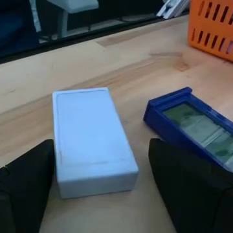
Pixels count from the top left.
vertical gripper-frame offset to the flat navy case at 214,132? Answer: 0.010 metres up.
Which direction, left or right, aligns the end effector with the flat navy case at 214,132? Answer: My answer: right.
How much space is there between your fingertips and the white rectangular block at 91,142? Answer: 0.016 metres.
